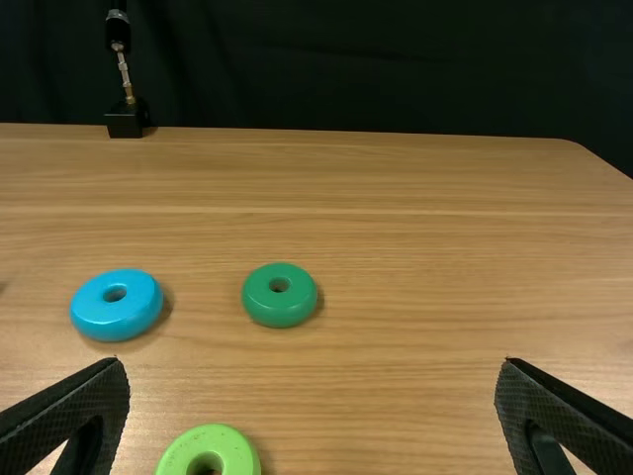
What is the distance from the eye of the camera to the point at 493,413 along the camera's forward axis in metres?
0.241

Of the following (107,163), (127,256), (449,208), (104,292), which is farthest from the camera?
(107,163)

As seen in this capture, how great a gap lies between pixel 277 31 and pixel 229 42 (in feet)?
0.264

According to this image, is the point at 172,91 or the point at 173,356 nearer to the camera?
the point at 173,356

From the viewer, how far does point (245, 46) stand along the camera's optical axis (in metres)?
0.627

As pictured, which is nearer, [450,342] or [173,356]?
[173,356]

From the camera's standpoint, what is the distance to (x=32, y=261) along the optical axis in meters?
0.334

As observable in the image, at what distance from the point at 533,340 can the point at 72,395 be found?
1.011ft

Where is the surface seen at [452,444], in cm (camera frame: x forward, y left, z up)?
(22.4, -8.4, -12.1)

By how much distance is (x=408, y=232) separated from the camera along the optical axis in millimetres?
396

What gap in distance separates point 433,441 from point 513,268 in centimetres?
19.9

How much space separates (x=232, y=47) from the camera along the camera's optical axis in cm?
62.9

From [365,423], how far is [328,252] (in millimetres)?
164

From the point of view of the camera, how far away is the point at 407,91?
65.6cm

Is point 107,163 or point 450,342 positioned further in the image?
point 107,163

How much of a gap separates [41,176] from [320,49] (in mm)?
448

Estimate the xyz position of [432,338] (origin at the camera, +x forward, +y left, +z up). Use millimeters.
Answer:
(287, -92, -75)

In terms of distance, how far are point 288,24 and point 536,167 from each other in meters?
0.434

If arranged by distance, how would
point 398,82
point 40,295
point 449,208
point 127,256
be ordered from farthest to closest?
point 398,82, point 449,208, point 127,256, point 40,295

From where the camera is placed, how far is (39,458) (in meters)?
0.066

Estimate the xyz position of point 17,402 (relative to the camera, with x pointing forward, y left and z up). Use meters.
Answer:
(0.232, 0.179, -0.100)

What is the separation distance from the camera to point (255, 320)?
292mm

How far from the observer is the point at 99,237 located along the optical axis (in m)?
0.365
